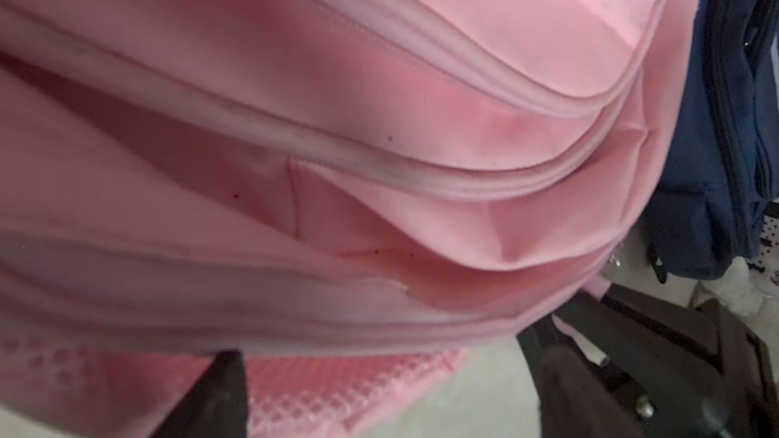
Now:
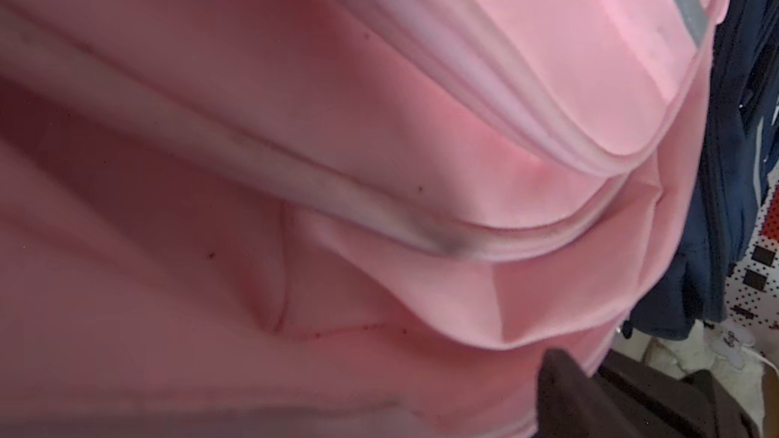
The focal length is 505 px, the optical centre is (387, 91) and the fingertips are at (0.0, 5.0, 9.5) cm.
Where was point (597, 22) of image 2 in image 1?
out of view
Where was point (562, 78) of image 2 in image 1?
[500, 35]
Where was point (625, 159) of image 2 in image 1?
[586, 100]
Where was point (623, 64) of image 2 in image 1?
[574, 17]
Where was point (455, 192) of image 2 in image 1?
[423, 140]
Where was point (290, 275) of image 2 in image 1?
[300, 209]
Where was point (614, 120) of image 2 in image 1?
[567, 66]
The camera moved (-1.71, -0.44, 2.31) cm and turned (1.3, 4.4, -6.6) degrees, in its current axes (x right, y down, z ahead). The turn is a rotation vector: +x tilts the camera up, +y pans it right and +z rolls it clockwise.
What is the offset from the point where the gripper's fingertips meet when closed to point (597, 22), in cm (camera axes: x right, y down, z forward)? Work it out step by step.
In image 1: out of view, so can't triangulate
Depth by eye ~ 11.7 cm
Right of the camera = (x - centre x) * depth / focal length = (597 - 387) * 11.7 / 505 = 4.9 cm
Down from the camera = (y - centre y) * depth / focal length = (22 - 91) * 11.7 / 505 = -1.6 cm
Offset = (right, down, depth) - fingertips = (4.9, -1.6, 11.7) - (0.0, 5.0, 9.5) = (4.9, -6.6, 2.2) cm
Between the fingers? no
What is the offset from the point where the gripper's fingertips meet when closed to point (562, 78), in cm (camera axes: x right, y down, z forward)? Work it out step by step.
In image 1: (500, 35)
Lens distortion: small
Without the rotation = (500, 35) rotated by (-1.3, -4.4, 6.6) degrees = (465, 58)
Parallax in x = 465 - 562 = -97 px
Pixels from centre = 465 - 387 = 78 px
Depth = (focal length * move right - pixels from centre * move ahead) / parallax = (505 * (-1.71) - 78 * 2.31) / (-97) = (-863.55 - 180.18) / (-97) = -1043.73 / (-97) = 10.8 cm
Right of the camera = (x - centre x) * depth / focal length = (562 - 387) * 10.8 / 505 = 3.7 cm
Down from the camera = (y - centre y) * depth / focal length = (78 - 91) * 10.8 / 505 = -0.3 cm
Offset = (right, down, depth) - fingertips = (3.7, -0.3, 10.8) - (0.0, 5.0, 9.5) = (3.7, -5.3, 1.3) cm
Between the fingers? no
